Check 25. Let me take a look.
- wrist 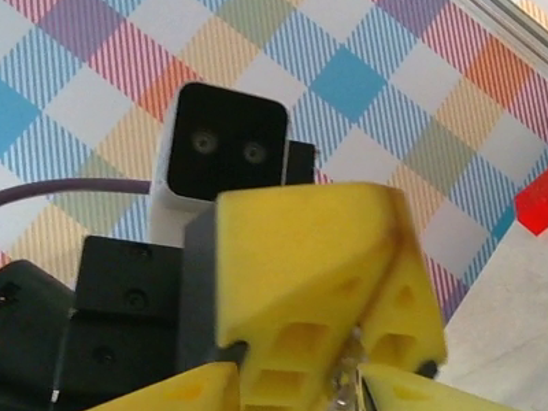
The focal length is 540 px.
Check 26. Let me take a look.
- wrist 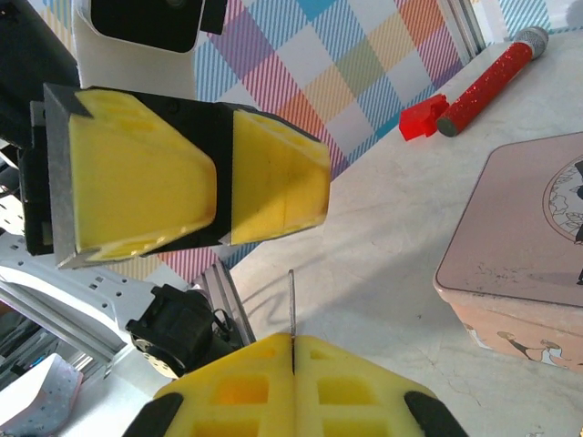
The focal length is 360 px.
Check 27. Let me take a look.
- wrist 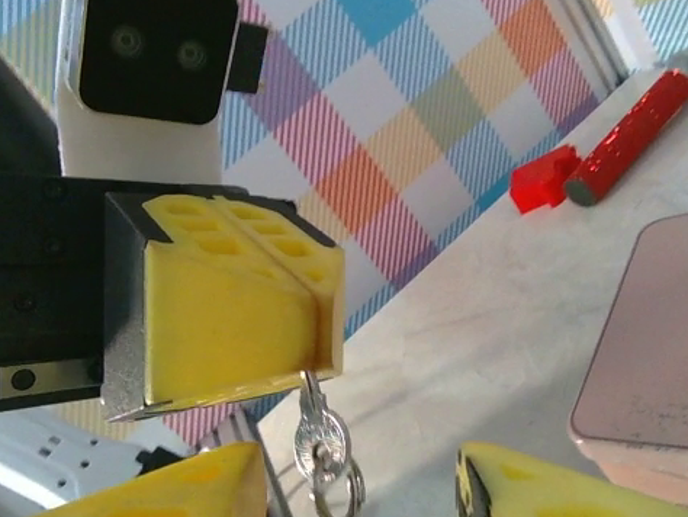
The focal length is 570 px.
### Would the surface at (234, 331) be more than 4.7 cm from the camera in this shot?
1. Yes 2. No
1. Yes

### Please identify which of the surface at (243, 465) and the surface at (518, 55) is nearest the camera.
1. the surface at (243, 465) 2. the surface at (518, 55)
1. the surface at (243, 465)

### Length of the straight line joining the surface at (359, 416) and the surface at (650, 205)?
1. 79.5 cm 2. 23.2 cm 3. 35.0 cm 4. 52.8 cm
3. 35.0 cm

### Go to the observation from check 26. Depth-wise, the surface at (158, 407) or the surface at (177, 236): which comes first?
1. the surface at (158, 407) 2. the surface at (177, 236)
1. the surface at (158, 407)

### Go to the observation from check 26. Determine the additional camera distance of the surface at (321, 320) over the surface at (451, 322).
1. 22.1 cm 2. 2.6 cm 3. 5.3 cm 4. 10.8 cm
4. 10.8 cm

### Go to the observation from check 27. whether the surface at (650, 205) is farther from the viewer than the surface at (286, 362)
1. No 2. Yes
2. Yes

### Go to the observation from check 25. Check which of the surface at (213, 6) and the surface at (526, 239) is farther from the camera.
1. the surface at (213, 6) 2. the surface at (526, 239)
1. the surface at (213, 6)

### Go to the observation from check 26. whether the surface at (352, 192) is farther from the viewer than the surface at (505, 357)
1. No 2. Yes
2. Yes

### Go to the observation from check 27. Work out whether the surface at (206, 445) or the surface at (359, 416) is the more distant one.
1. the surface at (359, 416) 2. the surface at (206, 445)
2. the surface at (206, 445)

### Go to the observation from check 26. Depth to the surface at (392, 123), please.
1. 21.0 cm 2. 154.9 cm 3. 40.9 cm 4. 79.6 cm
4. 79.6 cm

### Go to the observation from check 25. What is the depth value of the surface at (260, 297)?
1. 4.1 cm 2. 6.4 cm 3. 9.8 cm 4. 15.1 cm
3. 9.8 cm

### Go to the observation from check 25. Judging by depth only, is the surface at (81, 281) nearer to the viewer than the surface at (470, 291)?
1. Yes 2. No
1. Yes

